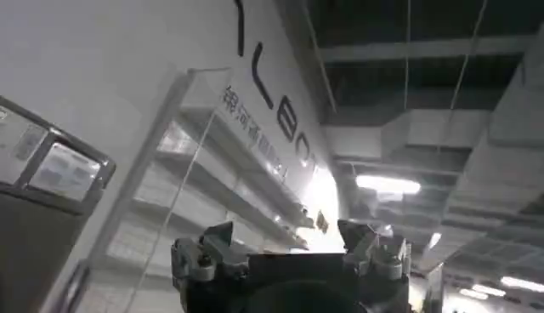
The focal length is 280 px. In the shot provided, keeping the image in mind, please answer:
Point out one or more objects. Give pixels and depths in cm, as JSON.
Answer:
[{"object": "ceiling", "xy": [425, 50], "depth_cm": 294.0}]

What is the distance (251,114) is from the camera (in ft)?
8.226

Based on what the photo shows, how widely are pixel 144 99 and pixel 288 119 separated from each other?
6.179 feet

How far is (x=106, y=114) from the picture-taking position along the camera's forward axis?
4.496 feet

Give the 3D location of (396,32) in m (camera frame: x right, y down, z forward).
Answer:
(1.294, -1.379, 2.985)

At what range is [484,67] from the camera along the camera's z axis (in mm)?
3157

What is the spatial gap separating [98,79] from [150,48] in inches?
14.47

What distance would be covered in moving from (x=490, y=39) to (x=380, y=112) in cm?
150.3

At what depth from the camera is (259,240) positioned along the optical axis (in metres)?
2.812

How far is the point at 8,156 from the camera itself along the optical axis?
43.6 centimetres

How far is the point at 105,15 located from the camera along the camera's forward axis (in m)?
1.332

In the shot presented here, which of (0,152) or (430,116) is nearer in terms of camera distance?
(0,152)

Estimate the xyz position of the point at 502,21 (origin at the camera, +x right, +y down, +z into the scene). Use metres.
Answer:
(2.092, -1.289, 2.565)

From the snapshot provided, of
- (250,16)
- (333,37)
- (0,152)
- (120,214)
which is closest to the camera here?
(0,152)

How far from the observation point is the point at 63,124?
120.2 centimetres

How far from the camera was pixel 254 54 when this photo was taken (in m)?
2.493

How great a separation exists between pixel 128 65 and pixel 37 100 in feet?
1.511

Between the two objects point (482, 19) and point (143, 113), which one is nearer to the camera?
point (143, 113)
